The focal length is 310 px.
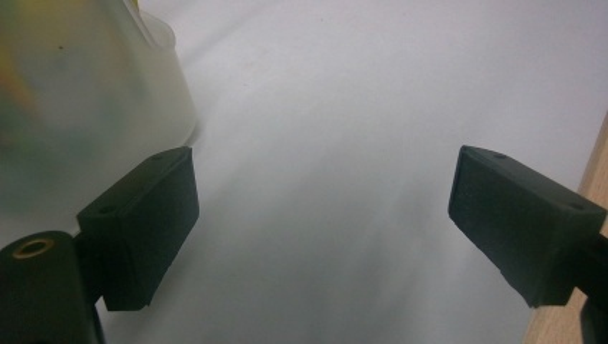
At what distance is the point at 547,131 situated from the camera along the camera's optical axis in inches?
5.97

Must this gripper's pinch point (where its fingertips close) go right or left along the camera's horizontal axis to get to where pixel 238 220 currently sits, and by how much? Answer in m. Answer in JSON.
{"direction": "left", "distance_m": 0.033}

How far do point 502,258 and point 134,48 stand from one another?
5.35 inches

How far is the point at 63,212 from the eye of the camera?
0.125 meters

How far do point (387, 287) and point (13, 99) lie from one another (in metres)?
0.138

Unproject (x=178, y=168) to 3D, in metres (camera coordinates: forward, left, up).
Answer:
(0.089, 0.036, 0.001)

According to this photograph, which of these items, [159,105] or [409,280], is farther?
[159,105]

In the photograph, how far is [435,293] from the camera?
11.3cm

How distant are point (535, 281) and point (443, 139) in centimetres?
9.4

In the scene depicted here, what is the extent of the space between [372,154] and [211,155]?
80 millimetres

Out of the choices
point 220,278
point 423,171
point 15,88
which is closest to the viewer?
point 15,88

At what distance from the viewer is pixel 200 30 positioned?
229mm

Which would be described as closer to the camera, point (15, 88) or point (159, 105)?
point (15, 88)

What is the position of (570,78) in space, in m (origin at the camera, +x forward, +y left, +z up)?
(0.171, -0.148, 0.052)

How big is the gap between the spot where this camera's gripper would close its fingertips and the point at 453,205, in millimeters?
46

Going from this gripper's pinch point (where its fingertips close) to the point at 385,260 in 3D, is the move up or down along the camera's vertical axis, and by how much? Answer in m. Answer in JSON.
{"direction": "down", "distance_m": 0.039}

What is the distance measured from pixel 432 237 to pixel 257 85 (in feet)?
0.420

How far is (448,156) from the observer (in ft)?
0.484

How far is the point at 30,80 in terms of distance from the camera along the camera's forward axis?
9.5cm

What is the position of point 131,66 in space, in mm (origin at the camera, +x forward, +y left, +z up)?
(116, 65, 40)

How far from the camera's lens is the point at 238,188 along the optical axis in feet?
0.479

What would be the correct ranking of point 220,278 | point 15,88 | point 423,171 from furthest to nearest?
point 423,171
point 220,278
point 15,88

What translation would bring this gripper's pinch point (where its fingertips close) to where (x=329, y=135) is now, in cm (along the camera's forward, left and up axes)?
(5.3, -0.8, 1.4)

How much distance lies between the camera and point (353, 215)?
13.4 cm

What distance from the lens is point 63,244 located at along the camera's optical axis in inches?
2.52

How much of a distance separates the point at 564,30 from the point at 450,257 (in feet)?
0.589

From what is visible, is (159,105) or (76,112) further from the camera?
(159,105)
